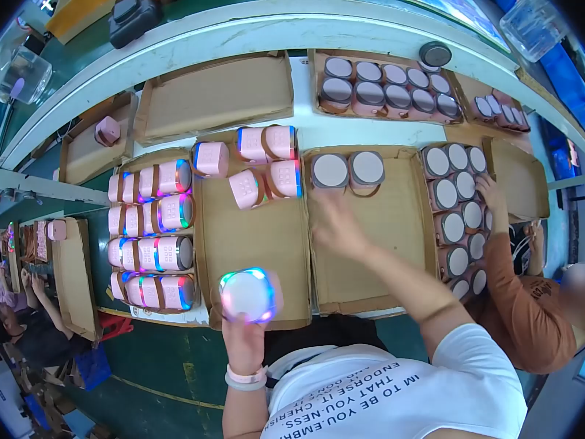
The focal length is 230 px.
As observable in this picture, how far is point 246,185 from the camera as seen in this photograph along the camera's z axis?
0.512 metres

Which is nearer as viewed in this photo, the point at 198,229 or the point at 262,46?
the point at 262,46

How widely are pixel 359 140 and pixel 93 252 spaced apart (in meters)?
1.034

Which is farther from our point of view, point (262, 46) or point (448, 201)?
point (448, 201)

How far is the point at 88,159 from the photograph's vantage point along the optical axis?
0.534 metres

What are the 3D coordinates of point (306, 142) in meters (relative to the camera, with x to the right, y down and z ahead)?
(0.038, -0.212, 0.597)

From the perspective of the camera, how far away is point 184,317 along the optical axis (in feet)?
1.856

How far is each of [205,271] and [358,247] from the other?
0.415 meters

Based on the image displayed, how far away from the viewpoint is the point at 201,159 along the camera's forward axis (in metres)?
0.518

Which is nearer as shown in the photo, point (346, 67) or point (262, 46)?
point (262, 46)

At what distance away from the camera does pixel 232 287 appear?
1.107 ft

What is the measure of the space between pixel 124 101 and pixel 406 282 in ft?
3.302

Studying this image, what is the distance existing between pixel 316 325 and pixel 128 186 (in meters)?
0.637

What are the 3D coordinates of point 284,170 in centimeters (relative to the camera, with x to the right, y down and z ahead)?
(-1.7, -11.2, 51.1)

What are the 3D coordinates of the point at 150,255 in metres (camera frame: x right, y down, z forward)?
(-0.370, 0.092, 0.500)

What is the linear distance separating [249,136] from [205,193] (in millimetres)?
209

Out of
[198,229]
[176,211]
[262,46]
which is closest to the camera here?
[262,46]

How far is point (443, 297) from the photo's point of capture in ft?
1.046

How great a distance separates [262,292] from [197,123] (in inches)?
20.80

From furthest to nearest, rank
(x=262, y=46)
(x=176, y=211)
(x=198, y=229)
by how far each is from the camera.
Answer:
(x=198, y=229) > (x=176, y=211) > (x=262, y=46)

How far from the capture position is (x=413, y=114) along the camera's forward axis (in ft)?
1.918

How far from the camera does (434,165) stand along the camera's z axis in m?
0.528

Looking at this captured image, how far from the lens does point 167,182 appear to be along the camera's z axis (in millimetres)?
512
